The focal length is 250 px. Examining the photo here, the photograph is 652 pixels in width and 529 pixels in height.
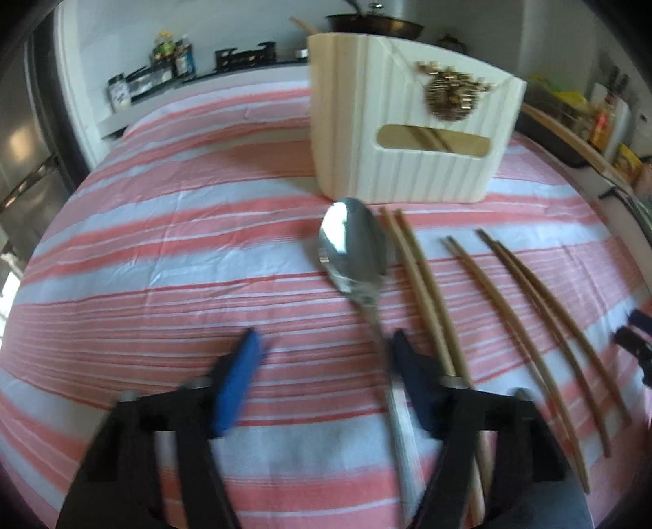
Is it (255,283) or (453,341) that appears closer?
(453,341)

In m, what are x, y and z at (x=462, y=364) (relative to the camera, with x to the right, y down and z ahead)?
(0.070, 0.048, 0.107)

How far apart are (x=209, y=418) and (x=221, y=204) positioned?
16.4 cm

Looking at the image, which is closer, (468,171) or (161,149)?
(468,171)

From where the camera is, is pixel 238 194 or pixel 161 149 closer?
pixel 238 194

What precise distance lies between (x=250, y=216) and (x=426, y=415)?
0.16m

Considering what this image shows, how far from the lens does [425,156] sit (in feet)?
0.50

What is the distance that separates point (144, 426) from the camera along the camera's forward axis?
5.3 cm

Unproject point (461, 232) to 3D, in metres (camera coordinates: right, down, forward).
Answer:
(0.104, -0.028, 0.167)

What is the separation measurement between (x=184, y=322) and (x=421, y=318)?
13.2cm

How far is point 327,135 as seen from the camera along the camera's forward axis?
15.0 centimetres

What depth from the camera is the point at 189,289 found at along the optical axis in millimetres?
138

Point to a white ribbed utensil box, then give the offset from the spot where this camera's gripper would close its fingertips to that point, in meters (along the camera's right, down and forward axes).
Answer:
[412, 122], offset (0.055, -0.126, 0.000)

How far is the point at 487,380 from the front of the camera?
102mm

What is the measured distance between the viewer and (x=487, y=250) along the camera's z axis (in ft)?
0.51

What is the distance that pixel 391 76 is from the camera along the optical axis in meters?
0.11

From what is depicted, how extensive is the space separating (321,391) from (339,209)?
0.10 m

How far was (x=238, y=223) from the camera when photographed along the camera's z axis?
0.563ft

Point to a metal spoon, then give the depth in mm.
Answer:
(353, 244), 140 mm
